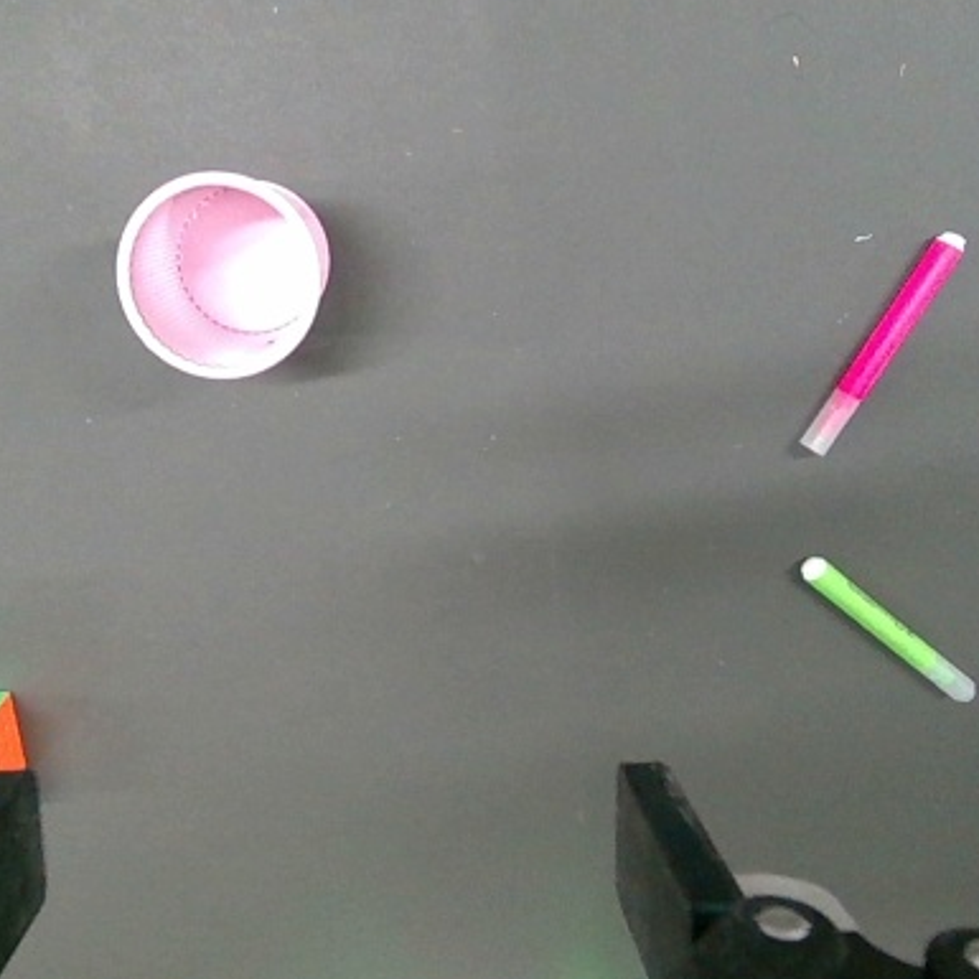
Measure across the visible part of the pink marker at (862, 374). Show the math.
Physical size ~ 13.4 cm
Edges: (811, 451), (955, 235)
Apparent size = sqrt((955 - 811)**2 + (451 - 235)**2) = 260 px
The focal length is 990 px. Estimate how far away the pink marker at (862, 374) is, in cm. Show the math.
Distance from the camera = focal length * physical size / apparent size = 990 * 13.4 / 260 = 51.0 cm
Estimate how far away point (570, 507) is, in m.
0.560
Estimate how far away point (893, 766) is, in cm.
60.1
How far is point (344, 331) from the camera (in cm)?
53.5
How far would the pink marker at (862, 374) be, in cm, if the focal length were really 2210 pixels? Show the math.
Distance from the camera = focal length * physical size / apparent size = 2210 * 13.4 / 260 = 113.9 cm
